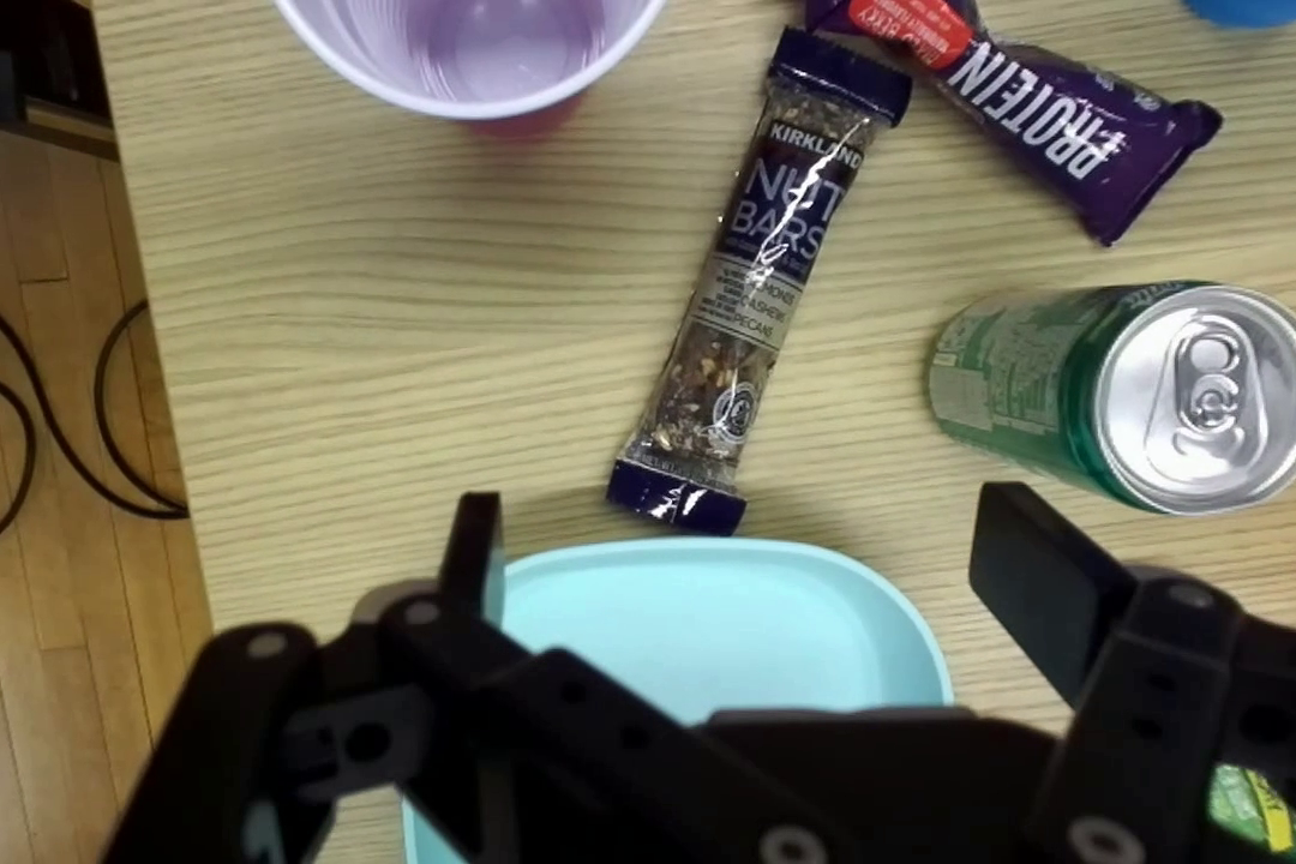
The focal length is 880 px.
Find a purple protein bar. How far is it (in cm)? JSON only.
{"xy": [1045, 119], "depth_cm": 27.7}
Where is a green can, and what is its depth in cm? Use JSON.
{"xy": [1207, 403], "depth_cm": 20.4}
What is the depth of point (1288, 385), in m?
0.204
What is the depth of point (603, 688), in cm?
9.2
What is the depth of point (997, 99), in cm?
28.0
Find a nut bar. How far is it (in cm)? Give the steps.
Position in the image: (745, 263)
Endpoints: (667, 523), (852, 49)
Span in pixels = sqrt((852 - 667)^2 + (523 - 49)^2) = 509 px
True span: about 16.7 cm
Depth = focal length * true span / span in pixels = 880 * 16.7 / 509 = 28.9 cm
